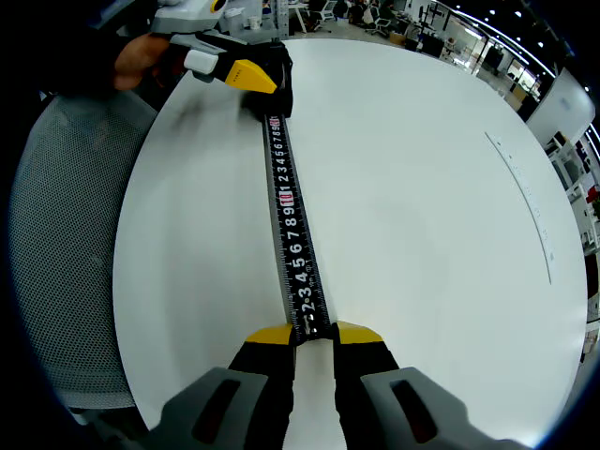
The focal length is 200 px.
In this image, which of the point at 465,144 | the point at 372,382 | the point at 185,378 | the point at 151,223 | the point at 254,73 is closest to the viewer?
the point at 372,382

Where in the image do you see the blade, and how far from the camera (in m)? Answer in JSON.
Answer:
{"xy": [290, 226], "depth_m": 0.139}

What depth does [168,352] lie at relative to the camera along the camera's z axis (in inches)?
4.40

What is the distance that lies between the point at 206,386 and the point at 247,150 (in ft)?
0.64

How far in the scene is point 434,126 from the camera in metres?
0.21

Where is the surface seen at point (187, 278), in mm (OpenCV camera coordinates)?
(-97, 39, 136)

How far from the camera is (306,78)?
246 mm

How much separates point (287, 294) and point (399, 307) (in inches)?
3.33

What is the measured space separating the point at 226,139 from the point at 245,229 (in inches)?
4.53

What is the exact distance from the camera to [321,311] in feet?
0.38

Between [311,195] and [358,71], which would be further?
[358,71]

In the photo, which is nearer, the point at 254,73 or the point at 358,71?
the point at 254,73

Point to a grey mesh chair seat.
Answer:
(65, 244)

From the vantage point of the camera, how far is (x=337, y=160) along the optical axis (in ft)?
0.58

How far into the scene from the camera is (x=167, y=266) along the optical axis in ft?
0.46

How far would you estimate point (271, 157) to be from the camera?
15.9cm

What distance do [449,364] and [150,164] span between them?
386 mm

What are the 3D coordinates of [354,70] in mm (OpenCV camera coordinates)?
(86, -287, 265)

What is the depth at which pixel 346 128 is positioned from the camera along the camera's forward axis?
0.20m

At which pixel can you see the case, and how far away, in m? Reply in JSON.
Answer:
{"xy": [282, 82], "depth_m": 0.160}
